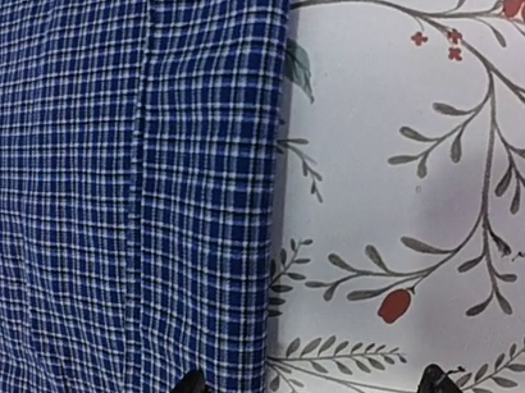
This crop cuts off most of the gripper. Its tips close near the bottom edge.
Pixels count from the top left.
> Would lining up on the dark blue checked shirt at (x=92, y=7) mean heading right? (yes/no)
No.
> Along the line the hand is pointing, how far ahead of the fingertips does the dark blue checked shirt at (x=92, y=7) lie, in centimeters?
8.7
